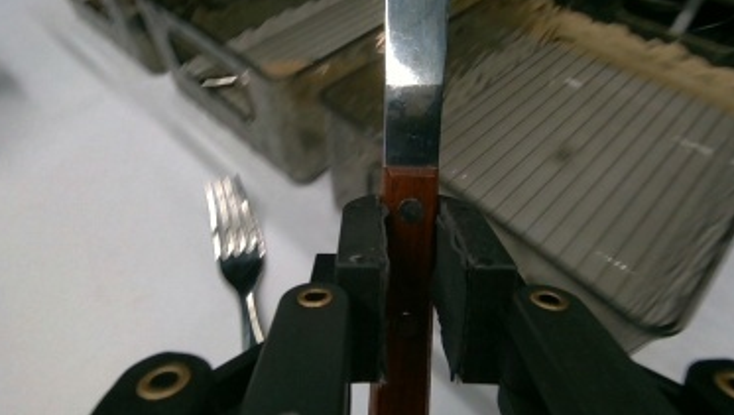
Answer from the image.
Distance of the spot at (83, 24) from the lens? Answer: 0.384 metres.
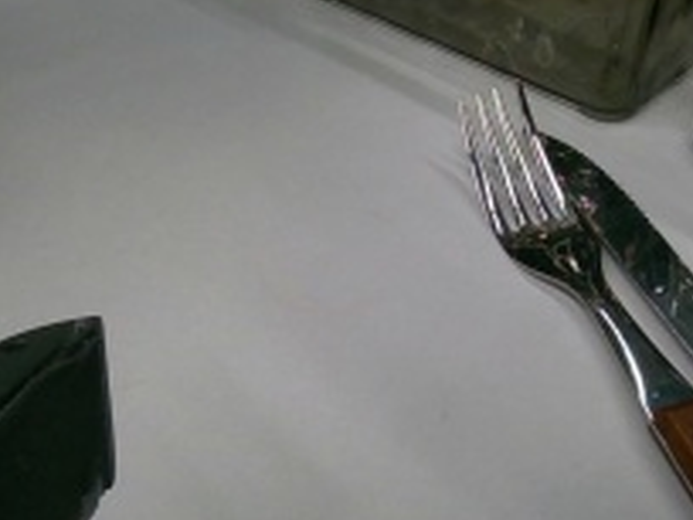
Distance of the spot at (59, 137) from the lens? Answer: 0.249 metres.
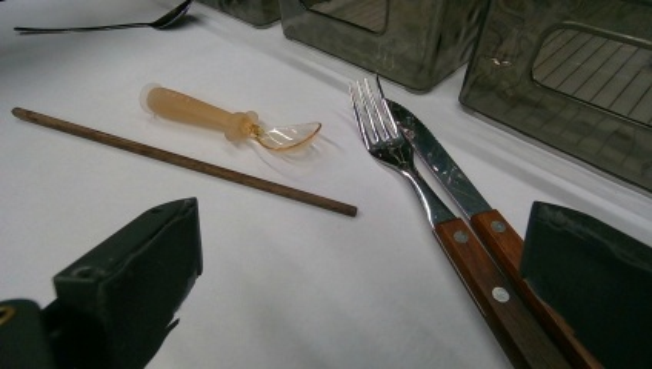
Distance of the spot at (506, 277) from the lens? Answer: 0.130 metres.
